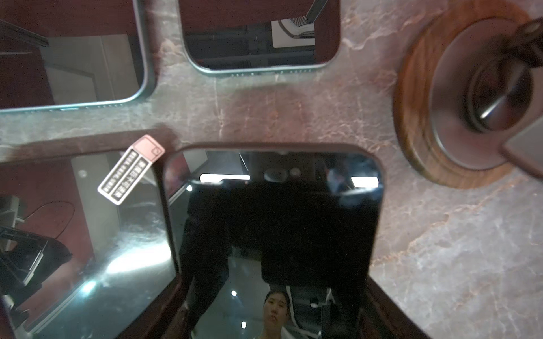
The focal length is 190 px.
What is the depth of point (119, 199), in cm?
8.3
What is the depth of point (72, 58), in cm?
7.5
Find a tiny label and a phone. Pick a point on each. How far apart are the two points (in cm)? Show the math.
Tiny label: at (146, 150), depth ≈ 7.9 cm
Phone: at (244, 38), depth ≈ 8.3 cm
Offset across the image ≈ 6.1 cm
Depth offset = 8.3 - 7.9 = 0.4 cm
Straight-line distance = √(offset across the image² + depth offset²) = √(6.1² + 0.4²) = 6.1 cm
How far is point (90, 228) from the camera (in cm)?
8.4
